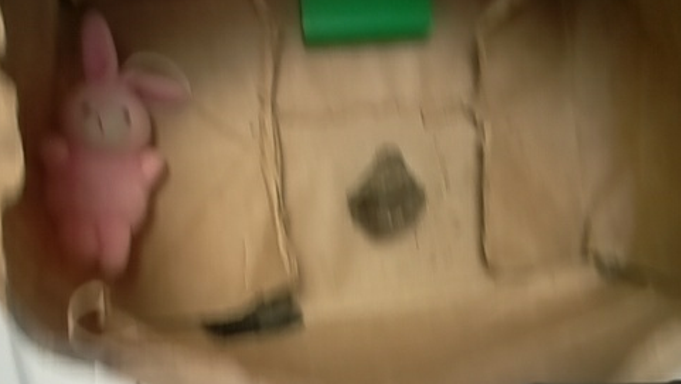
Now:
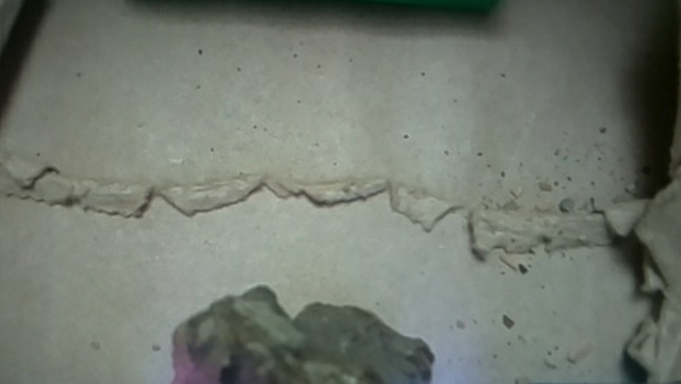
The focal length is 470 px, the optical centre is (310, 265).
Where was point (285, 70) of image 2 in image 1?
[360, 68]
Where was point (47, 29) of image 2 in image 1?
[282, 63]
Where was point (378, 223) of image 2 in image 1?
[393, 115]
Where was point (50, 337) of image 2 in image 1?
[306, 159]
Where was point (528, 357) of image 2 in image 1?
[440, 150]
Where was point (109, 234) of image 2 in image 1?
[316, 128]
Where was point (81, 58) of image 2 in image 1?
[296, 73]
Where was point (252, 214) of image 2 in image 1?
[356, 117]
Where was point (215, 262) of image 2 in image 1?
[348, 132]
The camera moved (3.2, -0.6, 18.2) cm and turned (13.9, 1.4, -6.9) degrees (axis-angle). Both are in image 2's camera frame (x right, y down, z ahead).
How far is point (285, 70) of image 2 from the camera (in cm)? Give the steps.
In image 1: (360, 68)
Lens distortion: small
Corrected for the turn = (360, 68) rotated by (-13.9, -1.4, 6.9) degrees = (361, 198)
Parallax in y = 198 - 70 = 128 px
Pixels from centre = 198 - 265 = -67 px
Depth = (focal length * move down - pixels from centre * move ahead) / parallax = (470 * (-0.6) - (-67) * 18.2) / 128 = (-282 - (-1219.4)) / 128 = 937.4 / 128 = 7.3 cm
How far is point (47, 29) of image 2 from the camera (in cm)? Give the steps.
In image 1: (282, 63)
Lens distortion: too large to triangulate
Estimated depth ~ 7.4 cm
